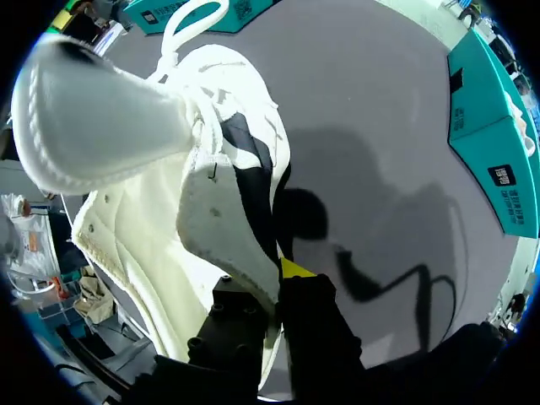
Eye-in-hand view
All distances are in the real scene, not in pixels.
The direct distance between point (337,224) and point (295,83) works out to 18.2 centimetres.
Measured in 3D, the distance from point (366,68) to point (396,323) is 38.7 centimetres.
The camera's distance to point (189,52) comes out to 22.6 centimetres.
The distance from the camera to point (337,224) is 19.1 centimetres.
Relative to the camera, point (351,321) sits at a depth of 18.3 centimetres.
The photo places point (396,323) at a depth of 17.2 centimetres.
The real-world distance between point (189,52) and point (351,321) is approximately 51.3 centimetres.
The camera's distance to point (366,68) comes out to 18.8 centimetres.
